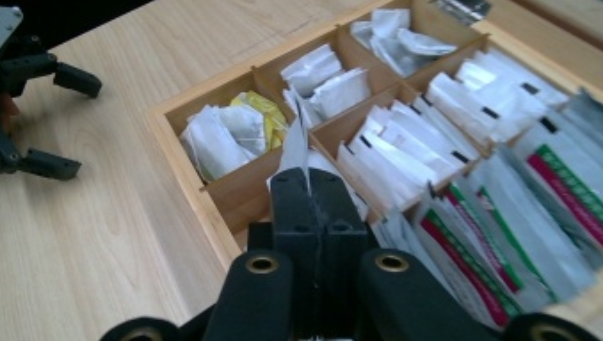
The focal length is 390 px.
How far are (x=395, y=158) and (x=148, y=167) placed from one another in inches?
8.09

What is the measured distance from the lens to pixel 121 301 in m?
0.256

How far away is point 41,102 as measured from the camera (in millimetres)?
371

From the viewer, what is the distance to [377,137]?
22.5cm

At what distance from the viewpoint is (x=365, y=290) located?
7.1cm

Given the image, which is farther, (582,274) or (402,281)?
(582,274)

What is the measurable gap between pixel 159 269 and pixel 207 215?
0.304 feet

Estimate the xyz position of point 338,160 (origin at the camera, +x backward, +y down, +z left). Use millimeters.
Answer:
(-231, -6, -22)

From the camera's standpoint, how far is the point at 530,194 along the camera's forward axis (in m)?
0.186

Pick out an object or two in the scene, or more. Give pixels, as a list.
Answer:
- white tea bag [294, 148]

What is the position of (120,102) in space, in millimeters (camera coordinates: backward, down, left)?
(-362, -66, 176)

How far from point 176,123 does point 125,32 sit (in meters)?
0.237

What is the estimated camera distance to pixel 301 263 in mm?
81

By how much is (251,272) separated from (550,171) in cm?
18.9

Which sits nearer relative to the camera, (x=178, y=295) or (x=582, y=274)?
(x=582, y=274)

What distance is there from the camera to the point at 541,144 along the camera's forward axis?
0.670 feet

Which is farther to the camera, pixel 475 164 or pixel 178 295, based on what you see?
pixel 178 295

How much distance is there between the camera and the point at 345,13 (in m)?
0.287
